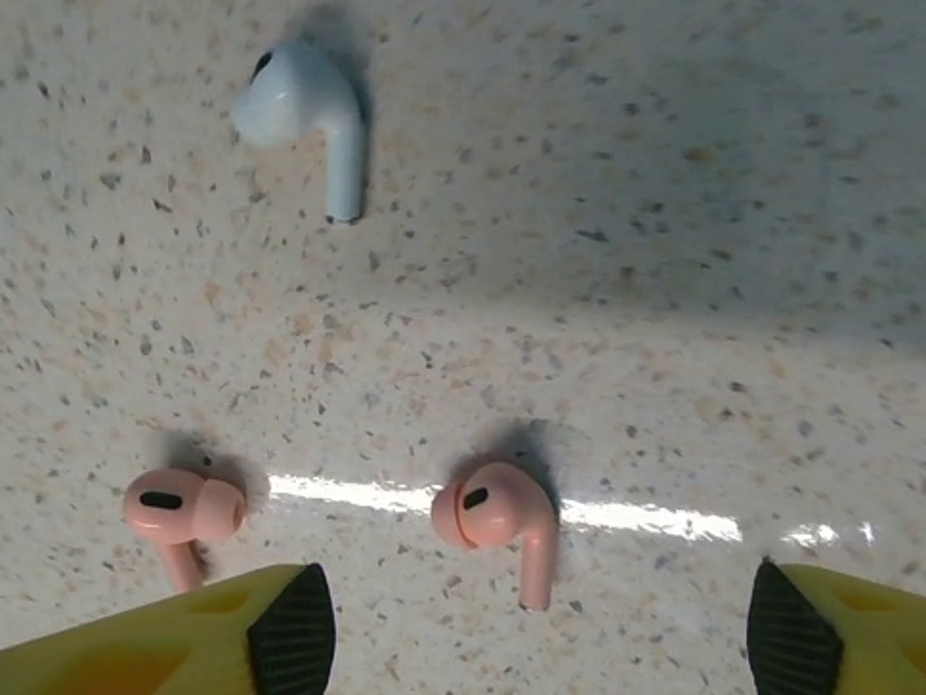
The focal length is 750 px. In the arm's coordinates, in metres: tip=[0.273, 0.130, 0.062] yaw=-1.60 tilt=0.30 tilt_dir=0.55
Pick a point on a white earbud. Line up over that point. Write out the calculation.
White earbud: at (298, 92)
Spot straight below the gripper: (583, 447)
Offset right in the image ≈ -0.045 m
Offset up in the image ≈ 0.066 m
Image right, in the arm's axes = (cos(yaw), sin(yaw)) = (cos(-1.60), sin(-1.60)) = (-0.029, -1.000)
Image up, in the arm's axes = (-sin(yaw), cos(yaw)) = (1.000, -0.029)
Move = offset right · image right + offset up · image up = -0.045 · (-0.029, -1.000) + 0.066 · (1.000, -0.029) = (0.067, 0.043) m
Target = tip + move = (0.273, 0.130) + (0.067, 0.043) = (0.340, 0.173) m
Length of the move = √(0.067² + 0.043²) = 0.080 m
Lined up before moving (within 0.02 m)? 0.080 ≥ 0.02, so no
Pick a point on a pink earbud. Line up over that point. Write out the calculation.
Pink earbud: at (493, 506)
Spot straight below the gripper: (583, 447)
Offset right in the image ≈ -0.015 m
Offset up in the image ≈ -0.007 m
Image right, in the arm's axes = (cos(yaw), sin(yaw)) = (cos(-1.60), sin(-1.60)) = (-0.029, -1.000)
Image up, in the arm's axes = (-sin(yaw), cos(yaw)) = (1.000, -0.029)
Move = offset right · image right + offset up · image up = -0.015 · (-0.029, -1.000) + (-0.007) · (1.000, -0.029) = (-0.007, 0.015) m
Target = tip + move = (0.273, 0.130) + (-0.007, 0.015) = (0.266, 0.145) m
Length of the move = √((-0.007)² + 0.015²) = 0.017 m
Lined up before moving (within 0.02 m)? 0.017 < 0.02, so yes
